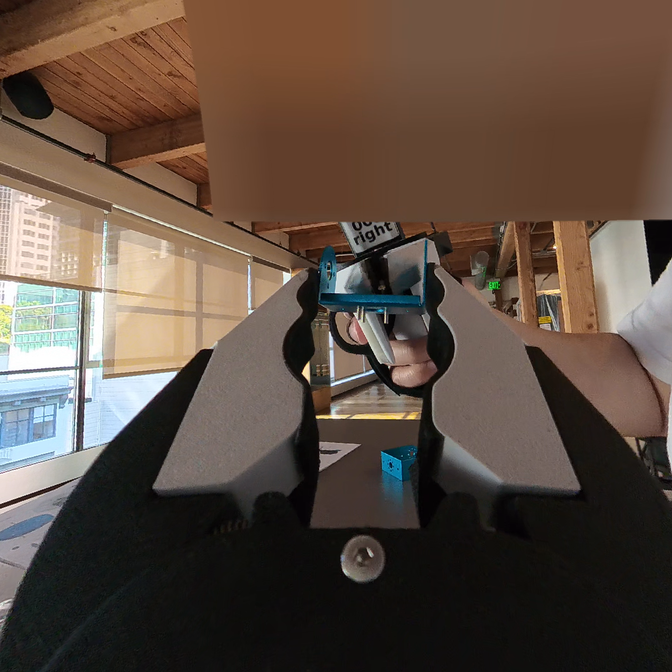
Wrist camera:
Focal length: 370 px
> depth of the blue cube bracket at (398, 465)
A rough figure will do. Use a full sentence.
The blue cube bracket at (398, 465) is at a depth of 0.5 m.
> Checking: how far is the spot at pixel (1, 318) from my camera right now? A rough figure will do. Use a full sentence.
Seen from the camera, the spot at pixel (1, 318) lies at a depth of 3.3 m.
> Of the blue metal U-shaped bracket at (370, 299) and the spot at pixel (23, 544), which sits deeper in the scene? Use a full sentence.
Comparing the spot at pixel (23, 544) and the blue metal U-shaped bracket at (370, 299), the more distant object is the spot at pixel (23, 544).
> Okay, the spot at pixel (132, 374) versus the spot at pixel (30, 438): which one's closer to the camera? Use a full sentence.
In the comparison between the spot at pixel (132, 374) and the spot at pixel (30, 438), the closer to the camera is the spot at pixel (30, 438).
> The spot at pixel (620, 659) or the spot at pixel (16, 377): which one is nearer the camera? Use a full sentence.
Of the spot at pixel (620, 659) and the spot at pixel (16, 377), the one in front from the camera's view is the spot at pixel (620, 659).
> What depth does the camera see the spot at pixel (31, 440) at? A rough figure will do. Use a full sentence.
The estimated depth of the spot at pixel (31, 440) from the camera is 3.6 m.
